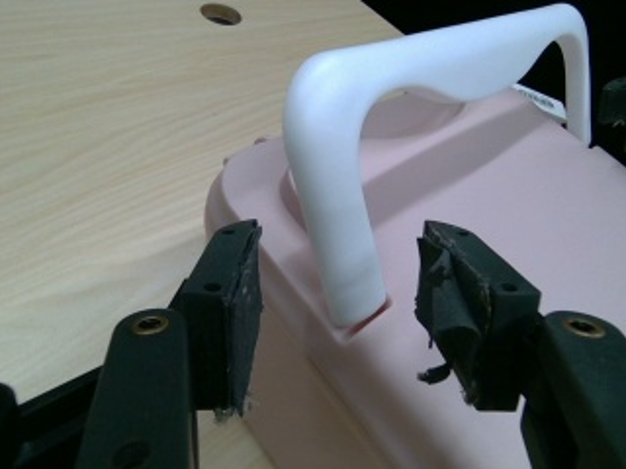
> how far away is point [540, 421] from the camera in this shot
7.0 centimeters.
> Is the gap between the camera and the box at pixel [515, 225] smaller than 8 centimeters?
No.
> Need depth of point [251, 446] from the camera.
23.6 centimeters.
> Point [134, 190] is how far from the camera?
31.4 centimeters.
